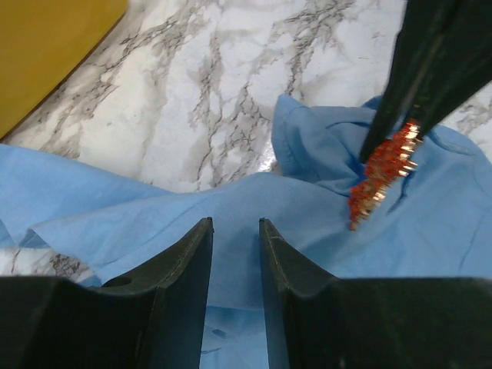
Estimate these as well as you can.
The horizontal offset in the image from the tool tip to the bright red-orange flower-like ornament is 5.9 cm to the right.
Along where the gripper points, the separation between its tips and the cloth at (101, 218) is 1.8 cm.
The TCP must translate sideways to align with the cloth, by 8.0 cm to the left.
